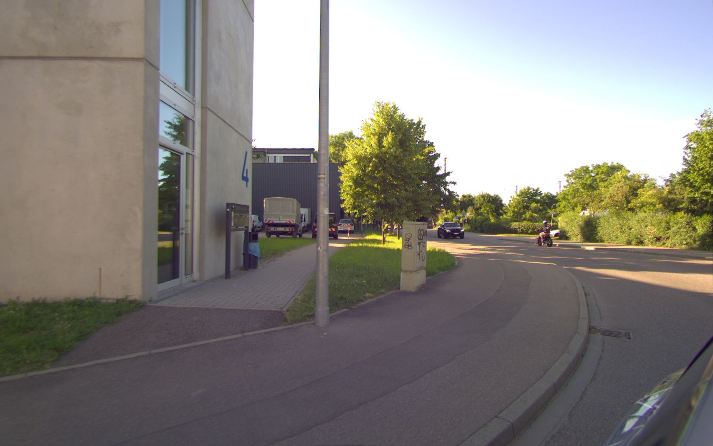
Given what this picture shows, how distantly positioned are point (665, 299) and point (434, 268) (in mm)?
4953

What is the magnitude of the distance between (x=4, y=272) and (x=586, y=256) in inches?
750

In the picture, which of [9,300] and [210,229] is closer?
[9,300]

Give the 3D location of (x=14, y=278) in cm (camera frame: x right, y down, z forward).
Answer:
(-489, 83, 534)

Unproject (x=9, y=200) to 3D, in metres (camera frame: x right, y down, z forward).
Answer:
(-4.96, -0.25, 5.35)

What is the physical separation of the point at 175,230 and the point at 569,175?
292 ft

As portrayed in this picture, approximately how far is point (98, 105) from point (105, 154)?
68 centimetres

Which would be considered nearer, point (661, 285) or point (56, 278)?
point (56, 278)

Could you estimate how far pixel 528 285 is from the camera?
831 cm

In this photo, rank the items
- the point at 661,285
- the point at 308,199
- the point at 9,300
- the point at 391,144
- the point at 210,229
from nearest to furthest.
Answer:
1. the point at 9,300
2. the point at 210,229
3. the point at 661,285
4. the point at 391,144
5. the point at 308,199

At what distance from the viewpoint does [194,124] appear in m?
7.57

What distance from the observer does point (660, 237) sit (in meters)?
22.9

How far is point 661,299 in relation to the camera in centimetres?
735

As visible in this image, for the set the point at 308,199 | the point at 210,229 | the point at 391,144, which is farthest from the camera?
the point at 308,199

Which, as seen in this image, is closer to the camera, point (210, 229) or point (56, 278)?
point (56, 278)

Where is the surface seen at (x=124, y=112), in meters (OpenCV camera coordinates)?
(-3.32, -1.49, 5.37)

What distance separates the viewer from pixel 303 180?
143 ft

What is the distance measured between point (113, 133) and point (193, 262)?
3.00 metres

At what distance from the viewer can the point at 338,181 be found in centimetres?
1896

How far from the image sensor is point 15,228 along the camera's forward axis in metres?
5.34

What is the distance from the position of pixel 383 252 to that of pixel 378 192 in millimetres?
5388

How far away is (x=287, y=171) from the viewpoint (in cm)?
4364

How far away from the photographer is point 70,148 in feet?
17.6
